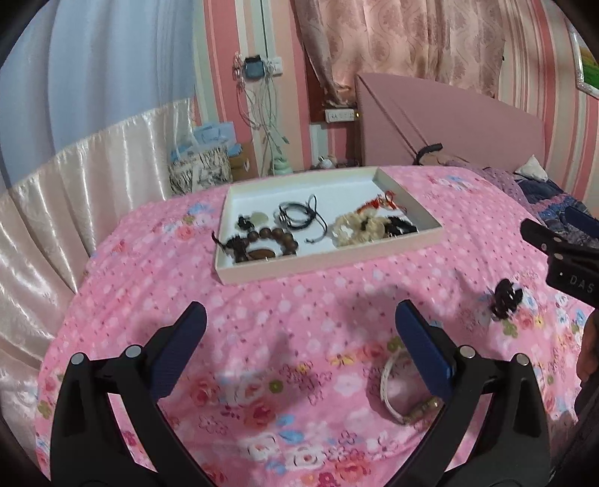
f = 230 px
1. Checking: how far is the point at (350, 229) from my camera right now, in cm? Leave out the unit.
36.0
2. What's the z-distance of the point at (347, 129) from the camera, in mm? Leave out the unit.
1089
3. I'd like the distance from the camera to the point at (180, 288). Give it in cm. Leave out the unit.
28.8
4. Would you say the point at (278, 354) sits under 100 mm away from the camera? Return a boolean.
false
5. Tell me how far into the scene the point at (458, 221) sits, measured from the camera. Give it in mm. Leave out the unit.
353
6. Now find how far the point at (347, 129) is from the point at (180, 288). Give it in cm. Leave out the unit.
110.4
